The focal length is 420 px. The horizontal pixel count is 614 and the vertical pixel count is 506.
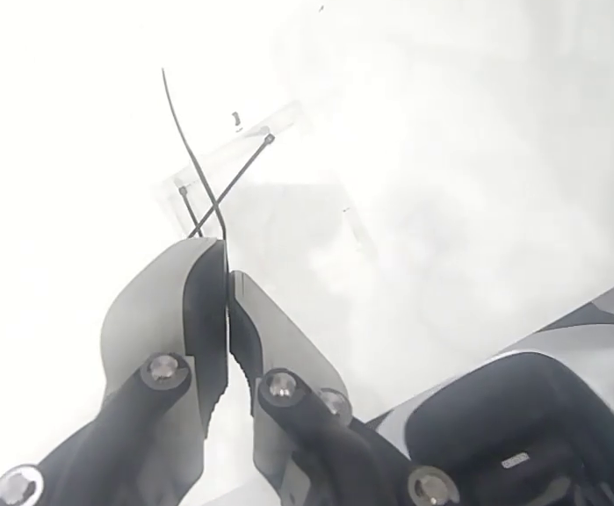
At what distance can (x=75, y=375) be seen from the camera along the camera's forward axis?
0.283 meters

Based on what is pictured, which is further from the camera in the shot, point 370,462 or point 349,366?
point 349,366

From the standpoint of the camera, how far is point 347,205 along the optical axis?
26.7 cm

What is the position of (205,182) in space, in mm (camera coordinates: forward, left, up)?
(264, 64, 45)

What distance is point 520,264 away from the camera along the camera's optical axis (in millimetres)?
272

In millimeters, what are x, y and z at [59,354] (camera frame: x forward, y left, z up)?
(281, 183, -75)

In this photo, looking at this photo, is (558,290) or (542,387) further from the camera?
(542,387)

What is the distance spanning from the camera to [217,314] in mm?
106

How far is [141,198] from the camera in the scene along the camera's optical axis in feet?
0.872

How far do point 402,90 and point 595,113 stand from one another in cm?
10.6

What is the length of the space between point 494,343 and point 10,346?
341 millimetres

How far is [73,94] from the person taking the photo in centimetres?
25.6

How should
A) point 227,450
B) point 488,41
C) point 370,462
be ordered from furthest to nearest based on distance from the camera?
point 227,450, point 488,41, point 370,462

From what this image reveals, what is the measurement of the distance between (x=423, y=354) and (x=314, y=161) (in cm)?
14.0

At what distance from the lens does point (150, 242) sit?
270 millimetres

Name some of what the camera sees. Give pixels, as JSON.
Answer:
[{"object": "clear sheet", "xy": [284, 121]}]

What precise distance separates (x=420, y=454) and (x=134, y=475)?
0.741 meters

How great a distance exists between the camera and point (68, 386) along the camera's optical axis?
0.934 ft
